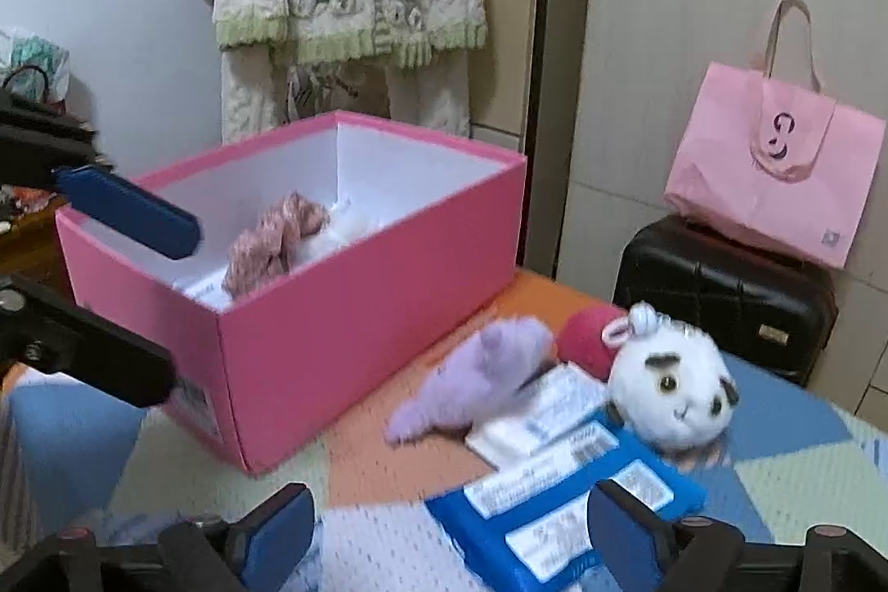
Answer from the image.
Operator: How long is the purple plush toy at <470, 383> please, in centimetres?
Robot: ~10.0 centimetres.
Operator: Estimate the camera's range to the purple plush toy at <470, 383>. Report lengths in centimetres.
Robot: ~31.5 centimetres.
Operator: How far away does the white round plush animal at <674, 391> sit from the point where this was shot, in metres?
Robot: ~0.319 metres.
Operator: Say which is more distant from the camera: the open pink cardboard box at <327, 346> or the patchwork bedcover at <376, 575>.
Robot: The open pink cardboard box.
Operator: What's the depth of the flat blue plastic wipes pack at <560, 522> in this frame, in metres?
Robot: ~0.291 metres.
